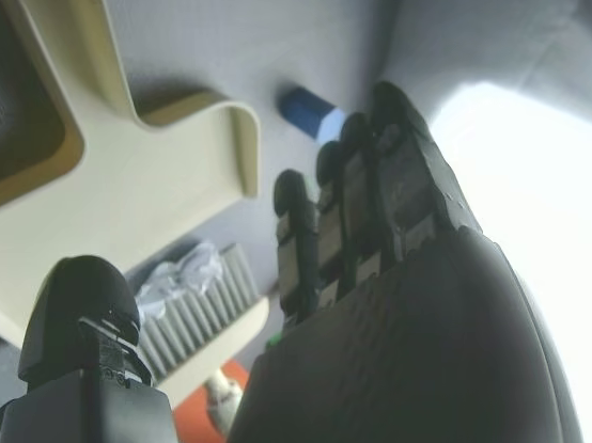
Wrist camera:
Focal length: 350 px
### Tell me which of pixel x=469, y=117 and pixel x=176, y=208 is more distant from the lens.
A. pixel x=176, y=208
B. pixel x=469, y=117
B. pixel x=469, y=117

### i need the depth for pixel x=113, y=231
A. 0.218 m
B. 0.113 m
A. 0.218 m

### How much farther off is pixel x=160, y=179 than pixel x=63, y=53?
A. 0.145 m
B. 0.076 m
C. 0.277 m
B. 0.076 m

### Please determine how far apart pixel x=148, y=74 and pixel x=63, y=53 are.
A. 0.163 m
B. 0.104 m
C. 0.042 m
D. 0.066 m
C. 0.042 m

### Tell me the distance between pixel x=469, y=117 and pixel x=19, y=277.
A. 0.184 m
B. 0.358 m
B. 0.358 m

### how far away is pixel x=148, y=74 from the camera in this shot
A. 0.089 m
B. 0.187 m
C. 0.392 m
B. 0.187 m

